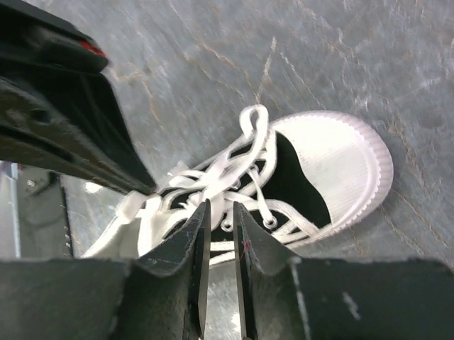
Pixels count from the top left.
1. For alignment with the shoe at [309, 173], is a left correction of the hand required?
No.
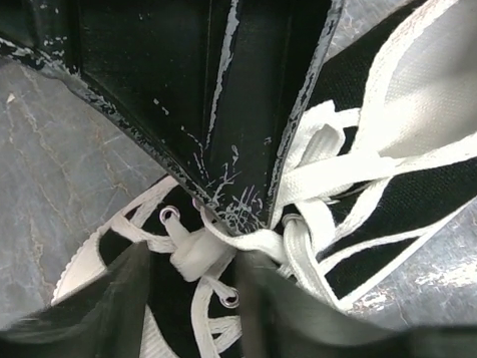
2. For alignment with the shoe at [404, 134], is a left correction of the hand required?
No.
